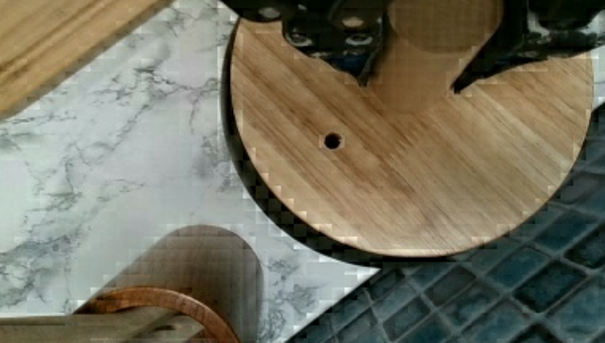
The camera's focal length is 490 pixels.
Out of point (569,219) and point (111,248), the one further from the camera is point (111,248).
The distance from point (602,145) to point (150,11) is 12.8 inches.
The distance between the lens and point (602,145) is 13.1 inches.
The z-distance from the camera to point (184,59) is 13.9 inches.
Measured point to point, point (184,59) and point (192,223) are 4.7 inches apart.
The straight-line distance between point (211,237) and point (569,219) is 8.7 inches.
In this image, the depth of point (211,237) is roughly 13.0 inches.
